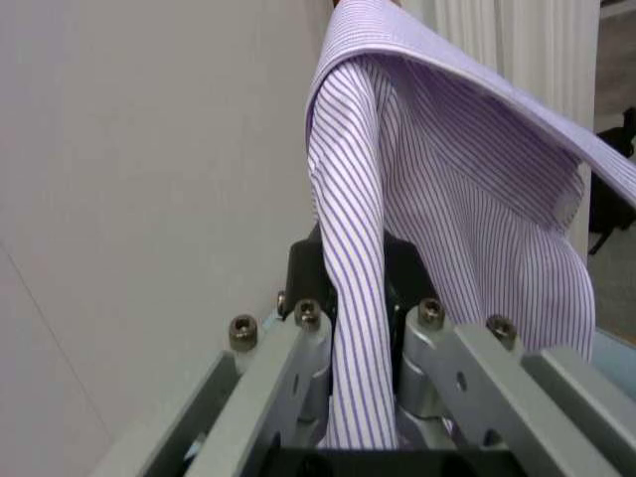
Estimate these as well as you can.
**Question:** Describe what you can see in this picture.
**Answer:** A purple and white striped piece of fabric, which looks like part of a shirt, hangs between the fingers of a metal gripper, with a plain pale surface on the left and a whitish pleated curtain-like material behind.

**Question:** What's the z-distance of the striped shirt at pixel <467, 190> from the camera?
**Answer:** 17.2 cm.

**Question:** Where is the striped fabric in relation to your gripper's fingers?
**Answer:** Between and above the fingers

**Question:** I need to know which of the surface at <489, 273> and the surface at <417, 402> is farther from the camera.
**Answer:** The surface at <489, 273>.

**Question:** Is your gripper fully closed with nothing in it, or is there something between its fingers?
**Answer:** Something is between its fingers

